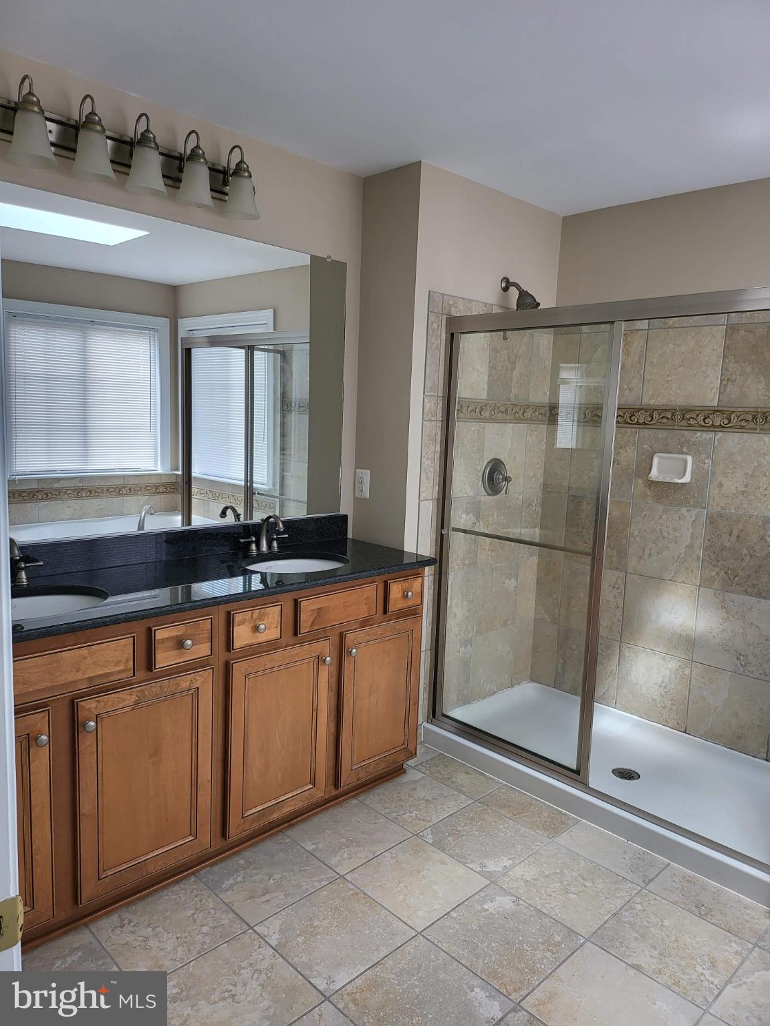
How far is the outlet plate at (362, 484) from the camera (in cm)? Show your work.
Edges: (362, 469), (361, 499)
Actual size ≈ 13.1 cm
Size in the image = √((362 − 361)² + (499 − 469)²) = 30 px
Focal length ≈ 710 px
Distance from the camera = focal length × actual size ÷ size in the image = 710 × 13.1 ÷ 30 = 310.0 cm
